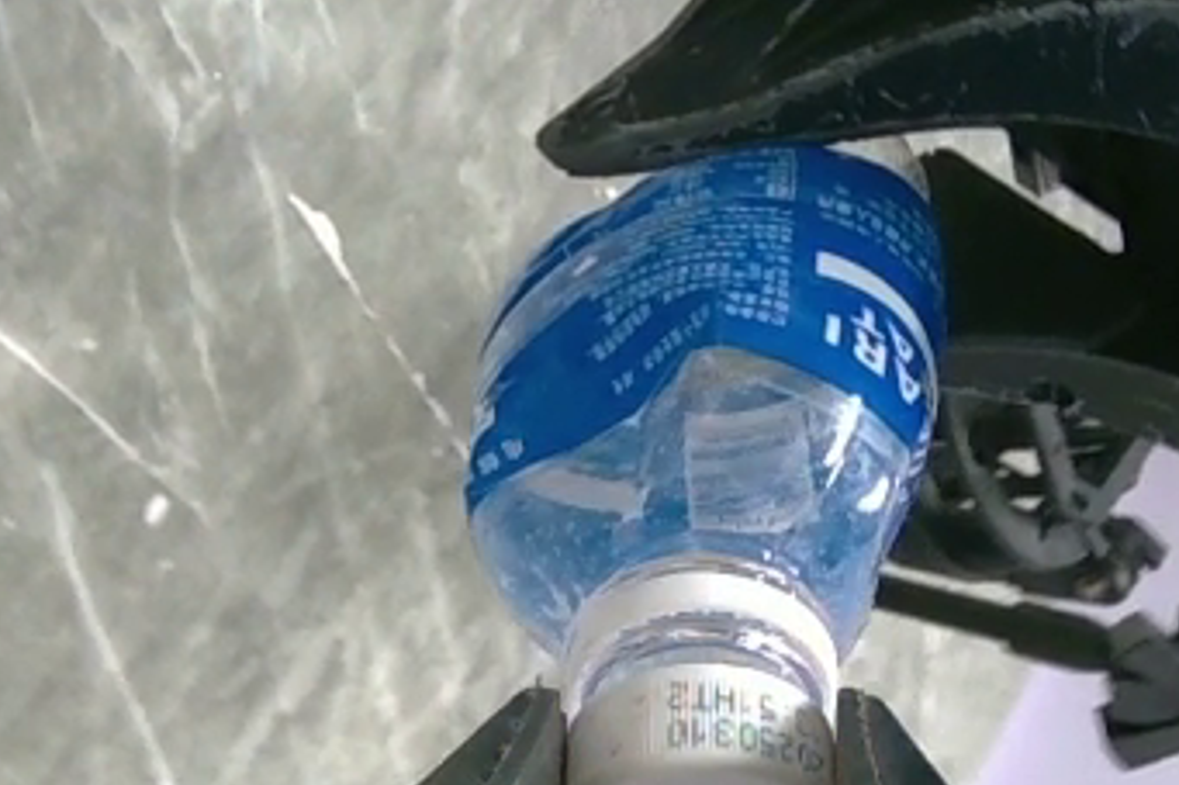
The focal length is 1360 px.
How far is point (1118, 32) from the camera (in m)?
0.177
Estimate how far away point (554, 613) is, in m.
0.181
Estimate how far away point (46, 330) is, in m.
0.315
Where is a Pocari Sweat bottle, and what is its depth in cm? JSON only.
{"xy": [707, 364], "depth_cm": 17.7}
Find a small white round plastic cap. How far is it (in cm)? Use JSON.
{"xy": [700, 762], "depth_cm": 13.6}
